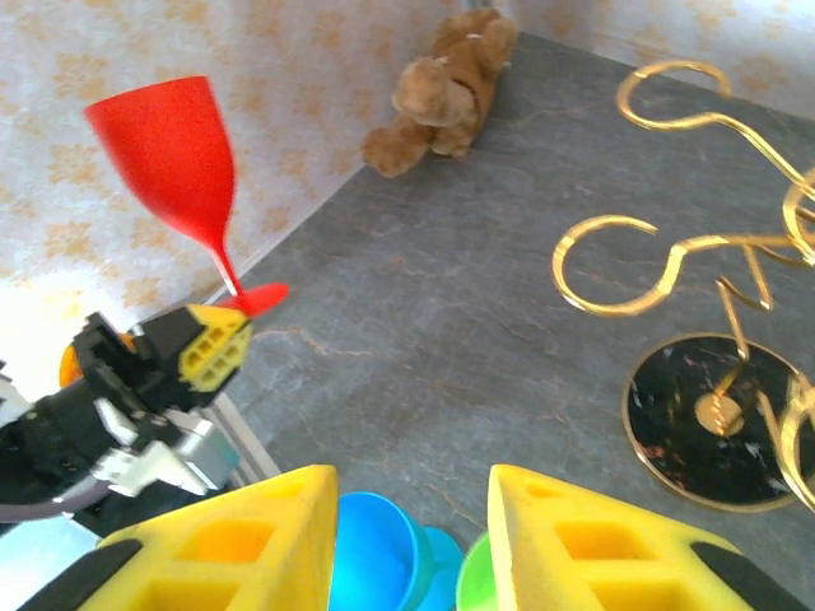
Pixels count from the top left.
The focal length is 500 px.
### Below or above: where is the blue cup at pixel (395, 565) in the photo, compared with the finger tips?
In the photo, the blue cup at pixel (395, 565) is below the finger tips.

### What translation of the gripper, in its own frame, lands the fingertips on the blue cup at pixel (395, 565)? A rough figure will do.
Approximately 1 cm left, 27 cm down and 18 cm forward.

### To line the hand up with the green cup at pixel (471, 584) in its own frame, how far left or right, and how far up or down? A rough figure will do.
The sideways and vertical offset from the gripper's axis to the green cup at pixel (471, 584) is 4 cm right and 22 cm down.

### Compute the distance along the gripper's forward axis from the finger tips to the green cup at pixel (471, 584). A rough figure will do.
Approx. 13 cm.

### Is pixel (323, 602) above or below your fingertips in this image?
In the image, pixel (323, 602) is below the fingertips.

